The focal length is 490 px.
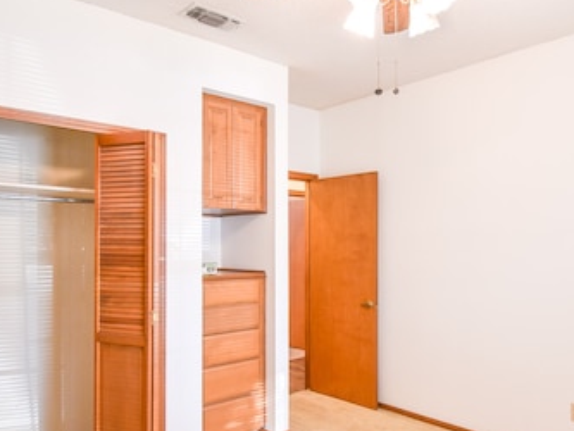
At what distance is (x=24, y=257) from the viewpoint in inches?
123

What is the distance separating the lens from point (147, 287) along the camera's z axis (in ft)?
8.50

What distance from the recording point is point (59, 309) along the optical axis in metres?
3.25

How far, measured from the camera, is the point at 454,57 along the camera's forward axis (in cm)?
342

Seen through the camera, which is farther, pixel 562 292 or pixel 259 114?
pixel 259 114

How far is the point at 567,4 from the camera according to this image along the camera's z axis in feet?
8.62

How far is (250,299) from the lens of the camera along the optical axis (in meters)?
3.45

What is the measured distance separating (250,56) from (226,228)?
1313 millimetres

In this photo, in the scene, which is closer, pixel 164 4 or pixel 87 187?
pixel 164 4

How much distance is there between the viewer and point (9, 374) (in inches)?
119

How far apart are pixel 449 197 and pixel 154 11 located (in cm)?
235

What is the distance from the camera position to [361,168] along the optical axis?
436cm

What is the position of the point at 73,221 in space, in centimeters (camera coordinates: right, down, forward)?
(-140, 5, 334)

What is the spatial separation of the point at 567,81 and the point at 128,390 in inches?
126

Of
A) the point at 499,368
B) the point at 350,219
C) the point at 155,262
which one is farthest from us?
the point at 350,219

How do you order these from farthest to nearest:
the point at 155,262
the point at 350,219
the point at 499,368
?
the point at 350,219, the point at 499,368, the point at 155,262

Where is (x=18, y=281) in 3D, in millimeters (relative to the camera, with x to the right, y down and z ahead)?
(-1639, 417, 3101)

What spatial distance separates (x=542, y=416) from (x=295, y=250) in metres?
4.26

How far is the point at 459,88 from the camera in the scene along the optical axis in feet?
11.9

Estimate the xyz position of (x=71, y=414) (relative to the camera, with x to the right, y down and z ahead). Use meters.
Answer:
(-1.41, 1.32, 3.24)

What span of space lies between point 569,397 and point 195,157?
9.18ft

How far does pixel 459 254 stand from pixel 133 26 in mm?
2643

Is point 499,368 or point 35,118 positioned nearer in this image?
point 35,118
